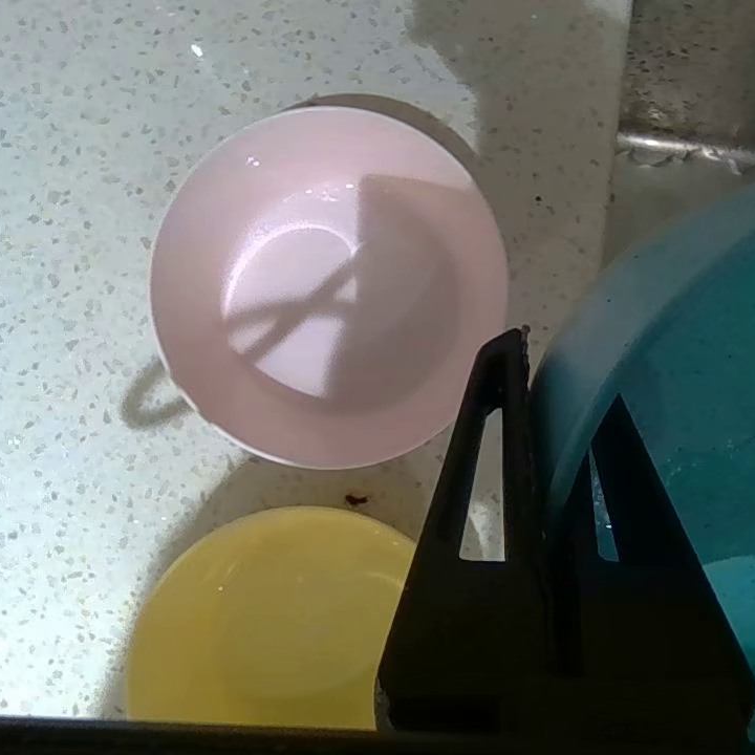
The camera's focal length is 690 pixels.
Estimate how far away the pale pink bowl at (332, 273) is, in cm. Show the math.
Real span ≈ 12.1 cm
Endpoints: (240, 442), (412, 128)
Apparent span = √((412 - 240)² + (442 - 128)²) = 358 px
Depth = focal length · real span / apparent span = 690 · 12.1 / 358 = 23.3 cm
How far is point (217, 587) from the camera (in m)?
0.266
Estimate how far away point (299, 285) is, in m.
0.255
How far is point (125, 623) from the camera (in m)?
0.260
